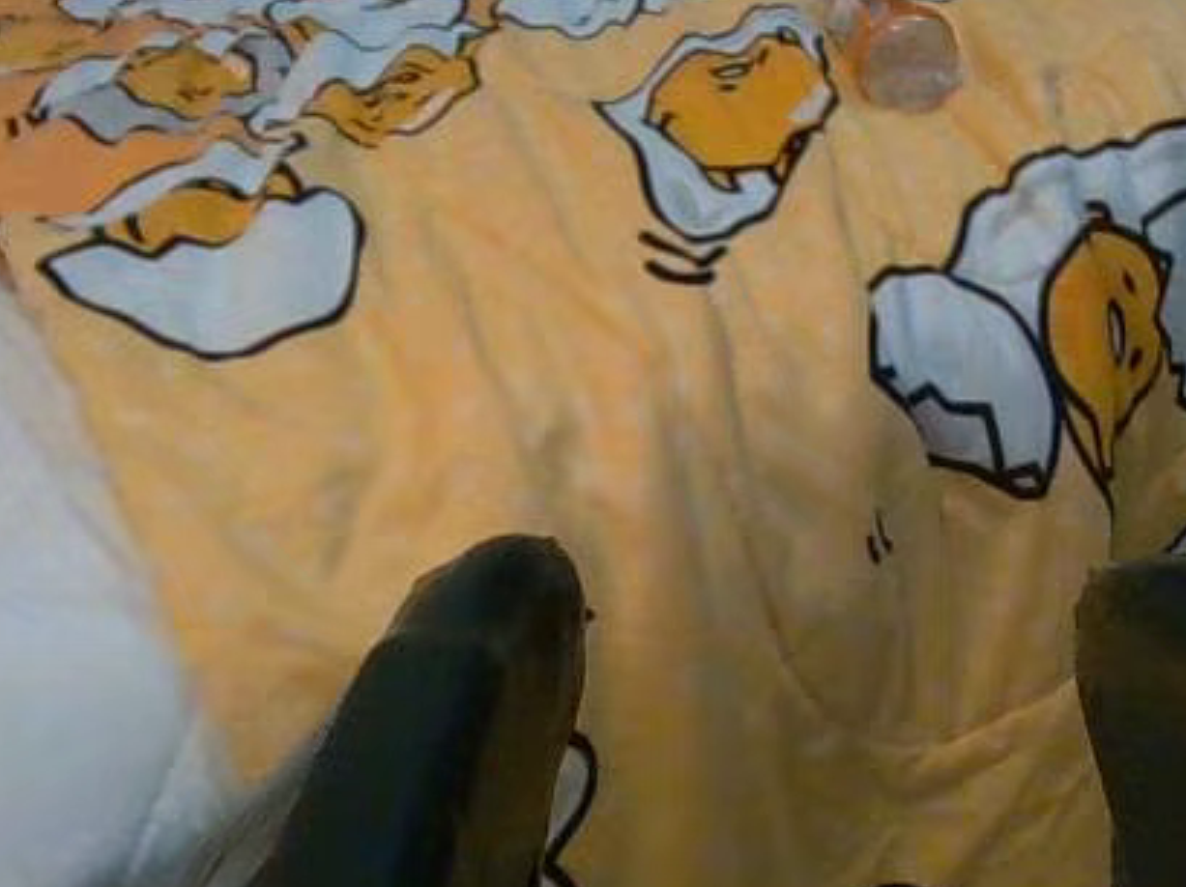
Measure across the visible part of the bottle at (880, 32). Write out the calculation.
Physical size ≈ 4.9 cm
Edge pixels: (844, 53), (927, 6)
Apparent size = √((927 − 844)² + (53 − 6)²) = 95 px
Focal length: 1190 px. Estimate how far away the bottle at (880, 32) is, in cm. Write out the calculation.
Depth = focal length × physical size ÷ apparent size = 1190 × 4.9 ÷ 95 = 61.4 cm
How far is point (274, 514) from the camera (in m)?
0.40
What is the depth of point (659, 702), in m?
0.41
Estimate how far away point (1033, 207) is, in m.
0.54
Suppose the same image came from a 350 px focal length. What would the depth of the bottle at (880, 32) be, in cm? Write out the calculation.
Depth = focal length × physical size ÷ apparent size = 350 × 4.9 ÷ 95 = 18.1 cm
